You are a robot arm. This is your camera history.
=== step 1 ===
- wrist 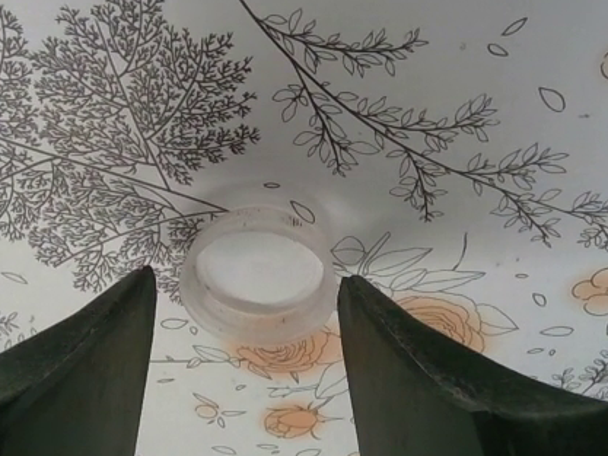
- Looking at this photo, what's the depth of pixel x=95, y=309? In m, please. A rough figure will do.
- roughly 0.11m
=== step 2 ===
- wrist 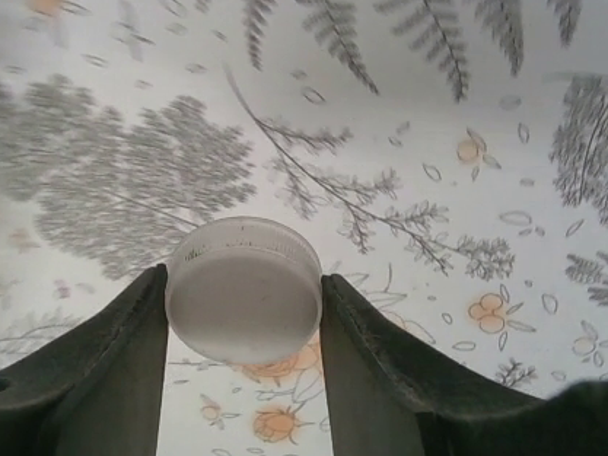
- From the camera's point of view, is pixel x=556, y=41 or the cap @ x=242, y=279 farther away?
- pixel x=556, y=41
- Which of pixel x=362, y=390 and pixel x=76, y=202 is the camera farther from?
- pixel x=76, y=202
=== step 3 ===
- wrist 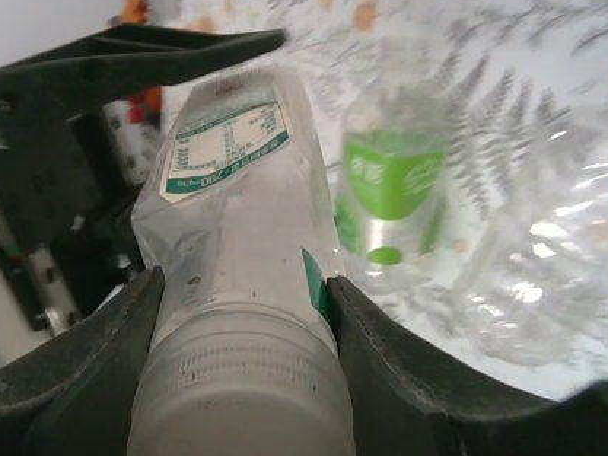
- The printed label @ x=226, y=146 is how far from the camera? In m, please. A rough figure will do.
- roughly 0.19m
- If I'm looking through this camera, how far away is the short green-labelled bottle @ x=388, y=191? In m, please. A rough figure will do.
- roughly 0.35m
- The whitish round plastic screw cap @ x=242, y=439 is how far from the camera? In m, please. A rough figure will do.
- roughly 0.10m
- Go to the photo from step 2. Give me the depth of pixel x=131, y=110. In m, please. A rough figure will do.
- roughly 0.21m
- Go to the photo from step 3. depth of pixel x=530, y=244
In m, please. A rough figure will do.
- roughly 0.34m
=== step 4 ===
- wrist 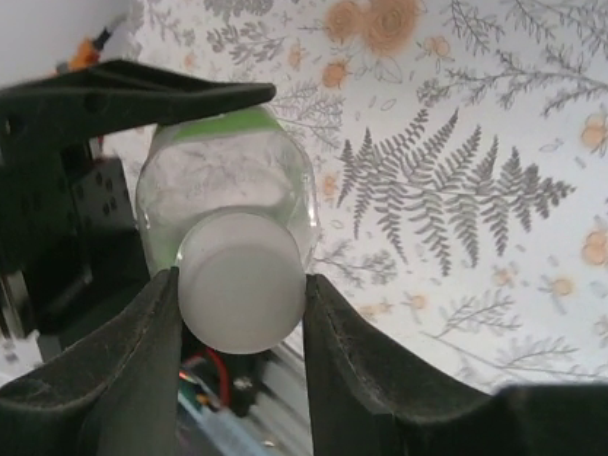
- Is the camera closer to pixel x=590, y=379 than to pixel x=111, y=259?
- no
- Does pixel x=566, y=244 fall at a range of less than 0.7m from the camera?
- yes
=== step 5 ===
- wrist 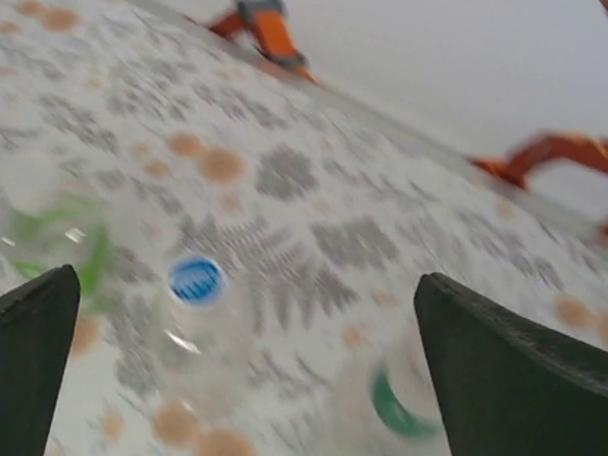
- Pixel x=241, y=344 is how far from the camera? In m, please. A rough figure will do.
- roughly 0.43m
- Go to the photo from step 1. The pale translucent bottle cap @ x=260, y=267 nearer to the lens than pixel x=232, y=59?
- no
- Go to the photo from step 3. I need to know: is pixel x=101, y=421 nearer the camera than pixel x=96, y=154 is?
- yes
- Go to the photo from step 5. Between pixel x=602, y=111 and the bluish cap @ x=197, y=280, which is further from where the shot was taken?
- pixel x=602, y=111
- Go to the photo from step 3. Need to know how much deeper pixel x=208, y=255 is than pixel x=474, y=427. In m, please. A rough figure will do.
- roughly 0.09m
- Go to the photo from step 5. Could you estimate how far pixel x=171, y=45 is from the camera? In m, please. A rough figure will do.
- roughly 0.59m
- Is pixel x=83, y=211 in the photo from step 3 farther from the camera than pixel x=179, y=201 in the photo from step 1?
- yes
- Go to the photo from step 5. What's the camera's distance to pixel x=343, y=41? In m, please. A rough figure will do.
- roughly 0.57m
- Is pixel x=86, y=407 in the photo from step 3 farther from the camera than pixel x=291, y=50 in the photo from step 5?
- no
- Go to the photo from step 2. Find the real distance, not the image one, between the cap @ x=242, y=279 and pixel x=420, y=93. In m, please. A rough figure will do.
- roughly 0.11m
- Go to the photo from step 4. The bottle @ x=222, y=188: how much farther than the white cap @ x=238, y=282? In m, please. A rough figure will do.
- roughly 0.03m
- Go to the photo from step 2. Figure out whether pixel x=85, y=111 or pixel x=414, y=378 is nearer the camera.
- pixel x=414, y=378
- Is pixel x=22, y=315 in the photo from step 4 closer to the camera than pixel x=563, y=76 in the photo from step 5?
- yes
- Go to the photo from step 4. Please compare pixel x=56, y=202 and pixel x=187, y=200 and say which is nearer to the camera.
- pixel x=187, y=200
